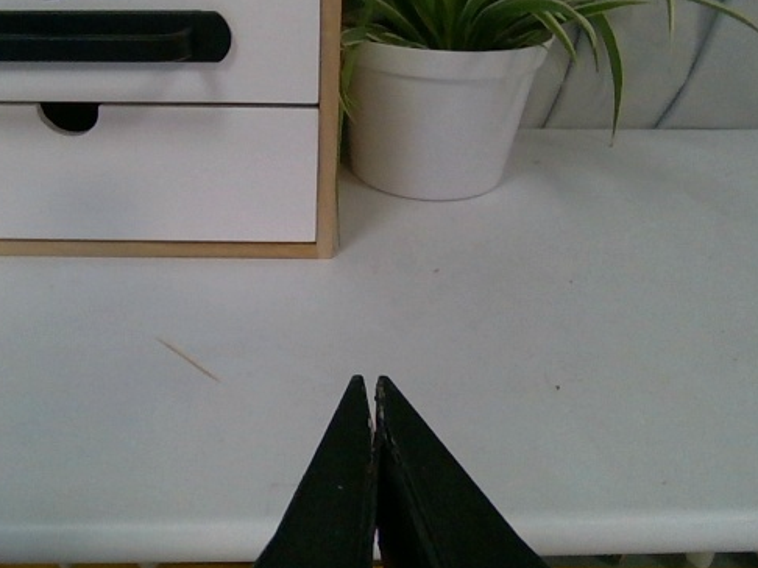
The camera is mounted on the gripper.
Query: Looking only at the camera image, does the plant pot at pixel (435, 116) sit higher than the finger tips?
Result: yes
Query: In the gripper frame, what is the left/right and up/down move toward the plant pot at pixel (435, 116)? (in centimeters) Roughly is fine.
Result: right 9, down 8
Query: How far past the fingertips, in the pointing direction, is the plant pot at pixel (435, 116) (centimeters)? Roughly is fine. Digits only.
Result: 39
